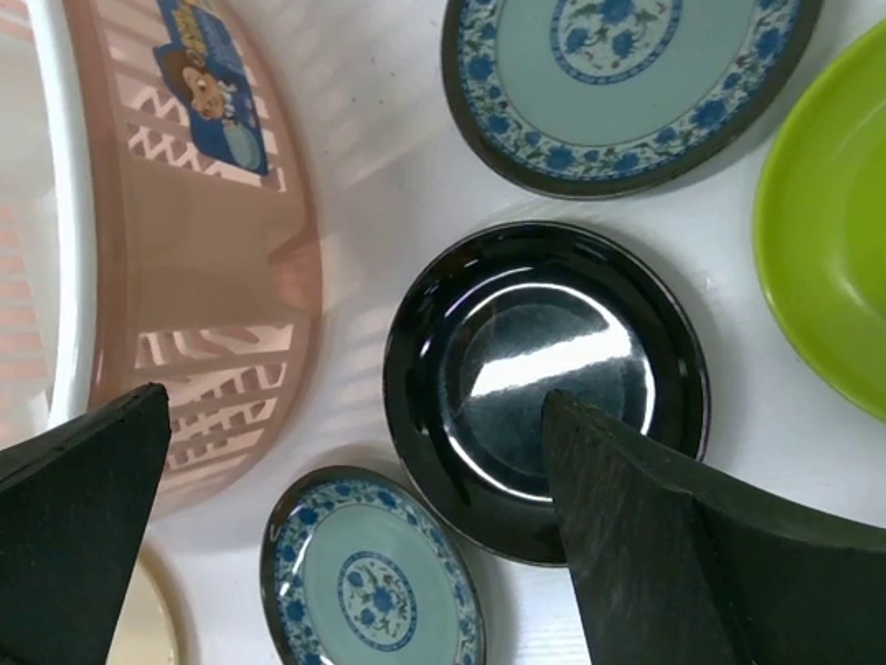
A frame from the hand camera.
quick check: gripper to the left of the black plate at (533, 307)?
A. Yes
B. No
A
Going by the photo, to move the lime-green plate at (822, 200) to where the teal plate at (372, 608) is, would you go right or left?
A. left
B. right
A
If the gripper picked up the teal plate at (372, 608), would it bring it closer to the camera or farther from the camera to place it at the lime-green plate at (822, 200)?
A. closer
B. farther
A
